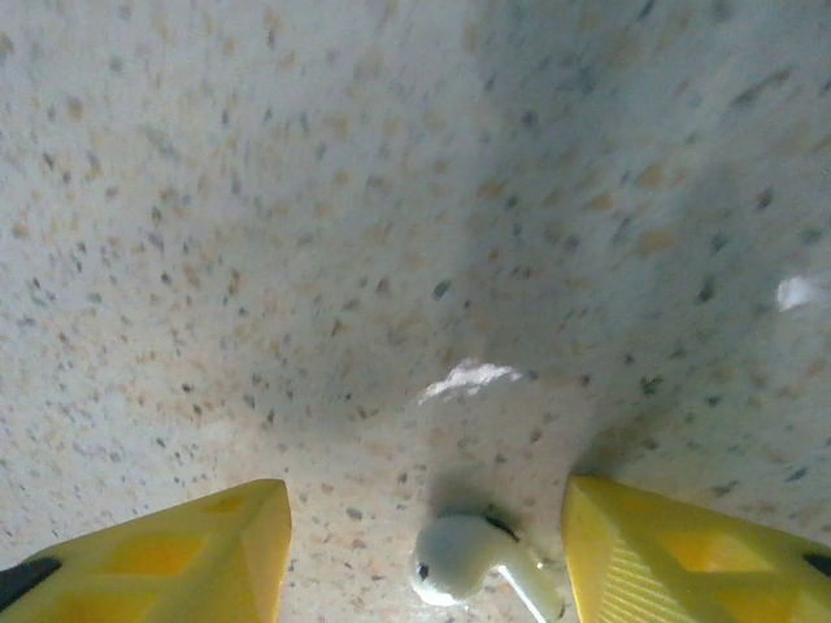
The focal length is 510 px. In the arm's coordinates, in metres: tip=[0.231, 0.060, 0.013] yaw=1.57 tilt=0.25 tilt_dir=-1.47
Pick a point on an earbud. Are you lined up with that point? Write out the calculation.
Earbud: at (460, 548)
Going straight down, the gripper lands at: (431, 485)
Offset right in the image ≈ 0.007 m
Offset up in the image ≈ -0.007 m
Image right, in the arm's axes = (cos(yaw), sin(yaw)) = (cos(1.57), sin(1.57)) = (0.001, 1.000)
Image up, in the arm's axes = (-sin(yaw), cos(yaw)) = (-1.000, 0.001)
Move = offset right × image right + offset up × image up = 0.007 × (0.001, 1.000) + (-0.007) × (-1.000, 0.001) = (0.007, 0.007) m
Target = tip + move = (0.231, 0.060) + (0.007, 0.007) = (0.238, 0.067) m
Length of the move = √(0.007² + 0.007²) = 0.010 m
Lined up (within 0.02 m)? 0.010 < 0.02, so yes
